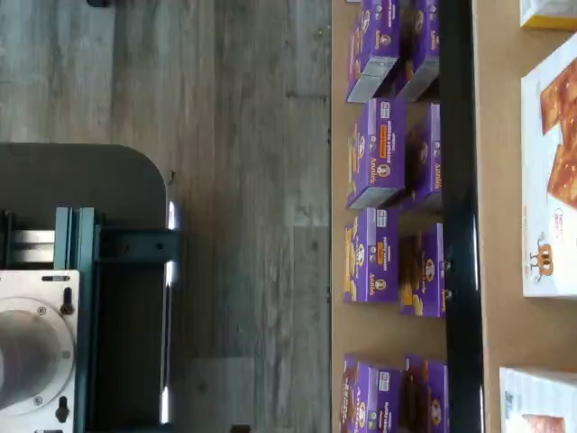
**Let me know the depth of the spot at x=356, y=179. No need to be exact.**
35 inches

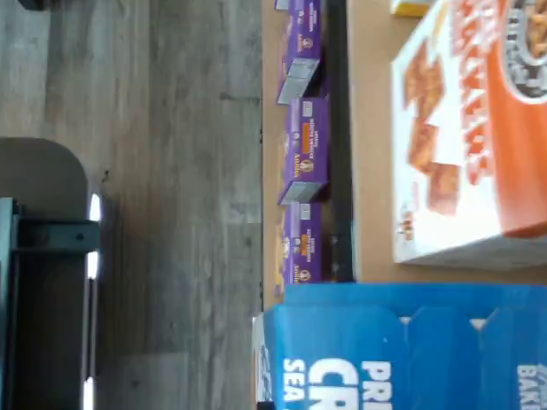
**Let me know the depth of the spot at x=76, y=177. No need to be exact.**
28 inches

